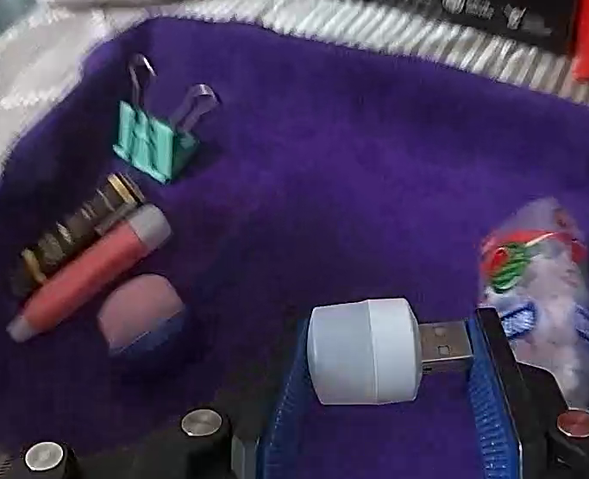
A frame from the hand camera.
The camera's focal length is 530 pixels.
Between the point at (390,431) and the point at (579,288), which is at greater depth?
Answer:
point at (390,431)
How much farther into the scene does the point at (246,292) lie than the point at (548,216), in centimeters? Roughly is fine. Just the number.
Answer:
6
Say the depth of the point at (529,140). Report lengths in centimeters. Roughly is fine. Just the number.
Answer:
19
Find the depth of the point at (585,65). Report lengths in centimeters. Roughly is fine. Just the number.
Answer:
22
What's the depth to the point at (11,15), in centimeters? Roughly is fine. Just the number.
Answer:
45
